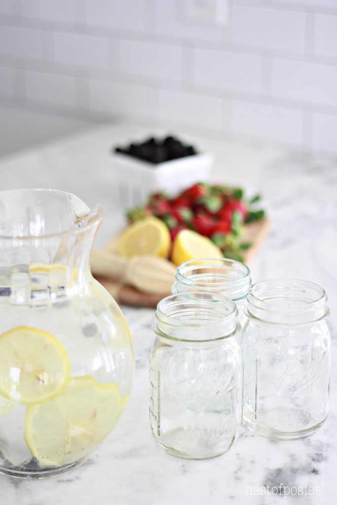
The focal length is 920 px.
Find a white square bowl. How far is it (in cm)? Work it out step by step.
Location: (158, 175)
Opposite edges: (118, 182), (210, 166)
Apparent size = sqrt((210 - 118)**2 + (182 - 166)**2) = 93 px
Real size ~ 13.3 cm
Depth = focal length * real size / apparent size = 920 * 13.3 / 93 = 131.6 cm
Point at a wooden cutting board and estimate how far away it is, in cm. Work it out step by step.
Location: (153, 299)
Opposite edges: (116, 299), (269, 230)
Apparent size = sqrt((269 - 116)**2 + (299 - 230)**2) = 168 px
Real size ~ 19.3 cm
Depth = focal length * real size / apparent size = 920 * 19.3 / 168 = 105.7 cm
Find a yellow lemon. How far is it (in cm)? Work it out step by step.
Location: (73, 421)
Opposite edges: (32, 450), (119, 389)
Apparent size = sqrt((119 - 32)**2 + (450 - 389)**2) = 106 px
Real size ~ 8.5 cm
Depth = focal length * real size / apparent size = 920 * 8.5 / 106 = 73.8 cm
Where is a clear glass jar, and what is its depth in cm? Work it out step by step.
Location: (196, 376)
Opposite edges: (195, 459), (196, 292)
Apparent size = sqrt((196 - 195)**2 + (459 - 292)**2) = 167 px
Real size ~ 14.1 cm
Depth = focal length * real size / apparent size = 920 * 14.1 / 167 = 77.7 cm
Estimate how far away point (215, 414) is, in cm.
77.9
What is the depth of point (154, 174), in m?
1.266
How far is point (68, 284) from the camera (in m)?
0.733
